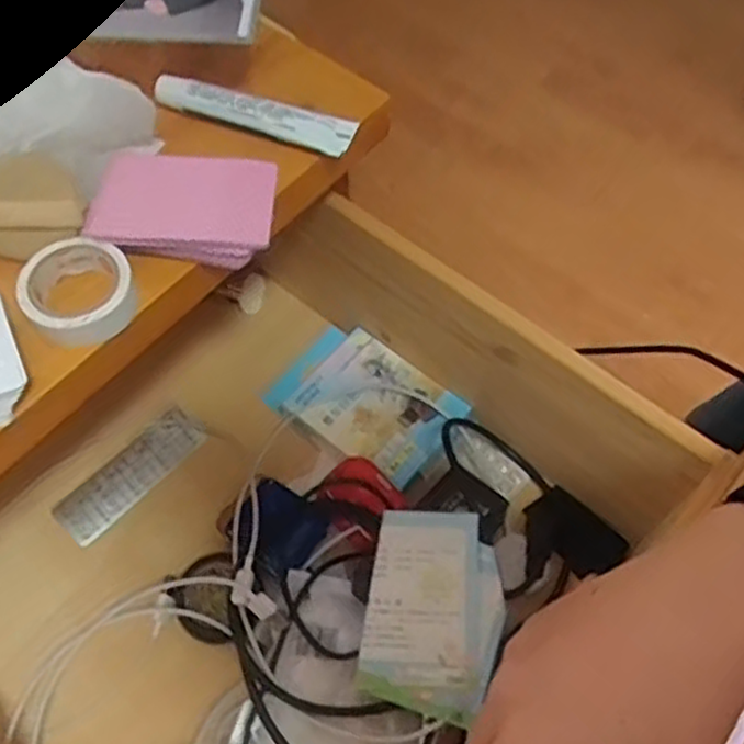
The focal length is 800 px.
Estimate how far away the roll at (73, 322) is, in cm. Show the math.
Opposite edges: (15, 291), (136, 291)
Physical size ≈ 5.8 cm
Apparent size = 136 - 15 = 121 px
Distance from the camera = focal length · physical size / apparent size = 800 · 5.8 / 121 = 38.3 cm
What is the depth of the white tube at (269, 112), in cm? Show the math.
Opposite edges: (154, 85), (352, 142)
Physical size ≈ 11.4 cm
Apparent size = √((352 - 154)² + (142 - 85)²) = 206 px
Distance from the camera = focal length · physical size / apparent size = 800 · 11.4 / 206 = 44.3 cm
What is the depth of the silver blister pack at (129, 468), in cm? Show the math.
Opposite edges: (66, 531), (194, 419)
Physical size ≈ 11.7 cm
Apparent size = √((194 - 66)² + (531 - 419)²) = 170 px
Distance from the camera = focal length · physical size / apparent size = 800 · 11.7 / 170 = 55.1 cm
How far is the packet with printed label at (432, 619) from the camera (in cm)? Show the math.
Opposite edges: (460, 512), (426, 717)
Physical size ≈ 11.8 cm
Apparent size = √((460 - 426)² + (717 - 512)²) = 208 px
Distance from the camera = focal length · physical size / apparent size = 800 · 11.8 / 208 = 45.4 cm
